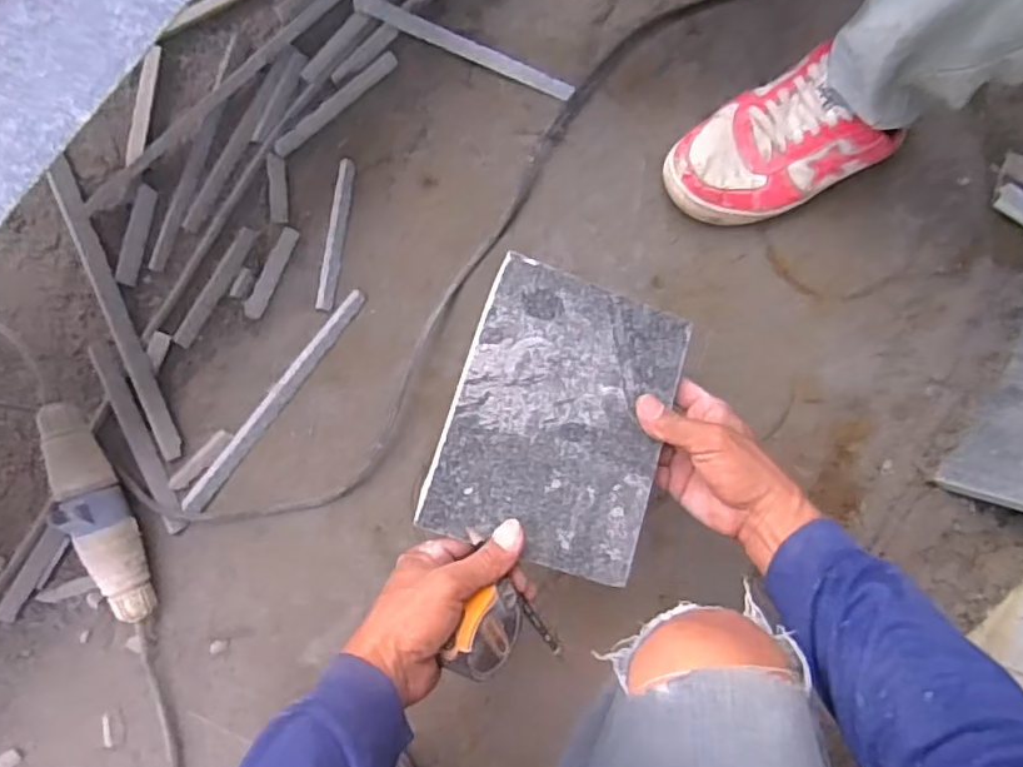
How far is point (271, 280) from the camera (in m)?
0.68
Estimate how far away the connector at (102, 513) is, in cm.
64.2
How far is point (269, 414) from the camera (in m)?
0.68
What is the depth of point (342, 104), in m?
0.69
